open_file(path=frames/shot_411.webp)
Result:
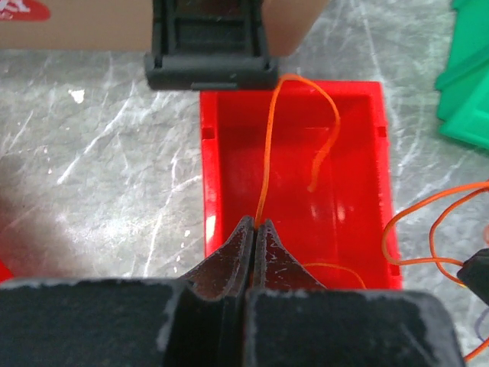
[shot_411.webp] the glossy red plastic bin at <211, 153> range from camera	195 millimeters
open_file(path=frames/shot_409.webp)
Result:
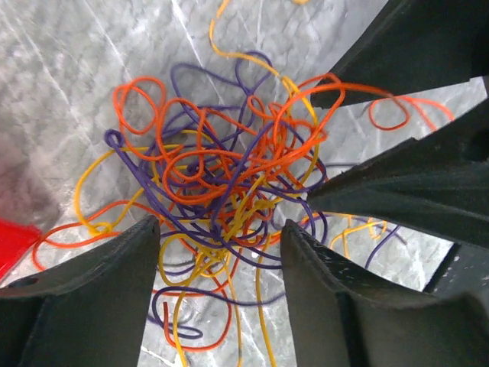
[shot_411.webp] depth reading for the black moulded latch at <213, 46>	145 millimeters
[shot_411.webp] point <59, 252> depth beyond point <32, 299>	218 millimeters
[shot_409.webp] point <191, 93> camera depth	185 millimeters
